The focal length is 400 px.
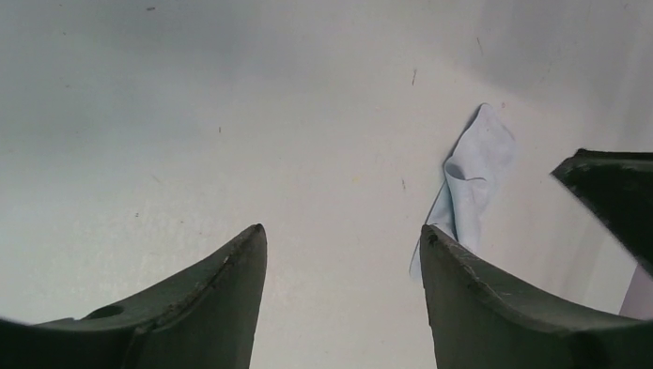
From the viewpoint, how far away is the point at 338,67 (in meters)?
0.219

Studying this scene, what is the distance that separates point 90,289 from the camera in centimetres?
17.8

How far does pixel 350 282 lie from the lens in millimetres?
267

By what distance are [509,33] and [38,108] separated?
294 millimetres

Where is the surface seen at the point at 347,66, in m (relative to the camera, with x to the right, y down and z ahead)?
(0.012, -0.065, 0.222)

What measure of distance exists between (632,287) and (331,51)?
754 millimetres

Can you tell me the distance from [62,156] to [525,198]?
1.182 feet

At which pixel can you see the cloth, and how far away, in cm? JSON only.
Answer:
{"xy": [478, 167], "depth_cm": 31.5}

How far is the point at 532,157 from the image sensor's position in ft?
1.180

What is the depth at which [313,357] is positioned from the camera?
0.869 feet

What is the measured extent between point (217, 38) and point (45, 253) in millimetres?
112

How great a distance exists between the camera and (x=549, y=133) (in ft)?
1.201

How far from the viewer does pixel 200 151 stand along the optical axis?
189 millimetres

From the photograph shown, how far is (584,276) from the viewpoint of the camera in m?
0.513

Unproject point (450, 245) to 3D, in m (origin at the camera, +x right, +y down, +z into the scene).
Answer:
(0.036, 0.018, 0.115)

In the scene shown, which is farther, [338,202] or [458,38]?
[458,38]

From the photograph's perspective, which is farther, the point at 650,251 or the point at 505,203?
the point at 505,203
